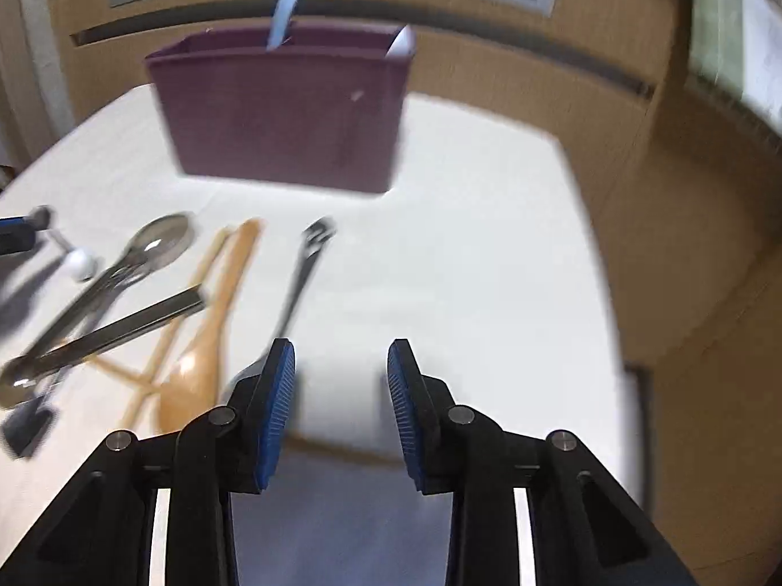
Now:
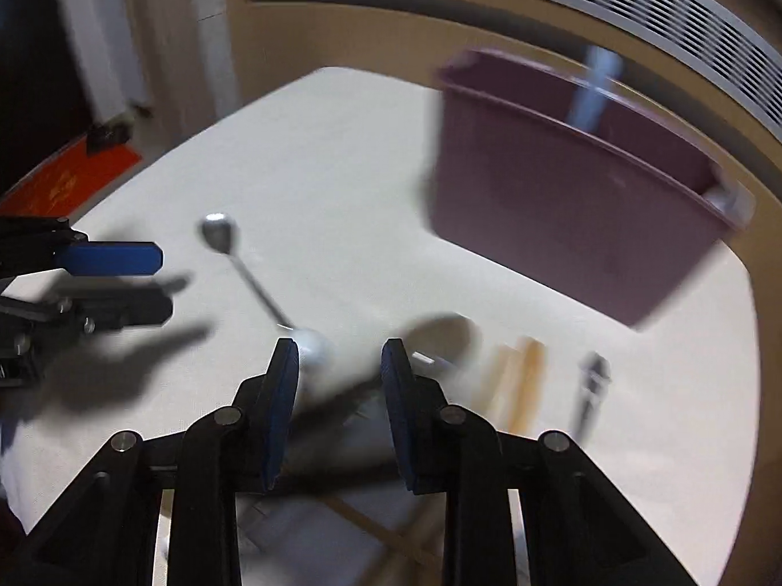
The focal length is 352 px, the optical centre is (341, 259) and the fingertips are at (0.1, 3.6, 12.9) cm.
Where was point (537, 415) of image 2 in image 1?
[255, 271]
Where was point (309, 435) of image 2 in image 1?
[78, 313]
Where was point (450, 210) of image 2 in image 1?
[184, 149]
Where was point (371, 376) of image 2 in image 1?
[112, 266]
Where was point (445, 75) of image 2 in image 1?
[156, 56]
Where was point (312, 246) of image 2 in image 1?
[95, 207]
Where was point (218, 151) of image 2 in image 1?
[43, 170]
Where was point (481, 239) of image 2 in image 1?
[214, 164]
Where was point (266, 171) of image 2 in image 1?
[73, 172]
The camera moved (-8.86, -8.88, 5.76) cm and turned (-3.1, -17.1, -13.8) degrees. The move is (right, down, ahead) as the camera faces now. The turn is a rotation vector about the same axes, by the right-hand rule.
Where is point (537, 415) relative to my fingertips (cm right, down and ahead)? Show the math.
Match in image 1: (255, 271)
Lens distortion: too large to triangulate
Estimated depth ≈ 14.9 cm
Right of the camera ≈ 10.2 cm
Down from the camera ≈ 8.1 cm
From the fingertips = (right, down, depth) - fingertips = (10.2, 8.1, 14.9) - (0.1, 3.6, 12.9) = (10.1, 4.5, 2.0) cm
Between the fingers? no
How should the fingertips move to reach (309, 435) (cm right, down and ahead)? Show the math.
Match in image 1: (78, 313)
Lens distortion: too large to triangulate
Estimated depth ≈ 15.2 cm
Right of the camera ≈ -1.5 cm
Down from the camera ≈ 8.4 cm
From the fingertips = (right, down, depth) - fingertips = (-1.5, 8.4, 15.2) - (0.1, 3.6, 12.9) = (-1.6, 4.8, 2.3) cm
Between the fingers? no
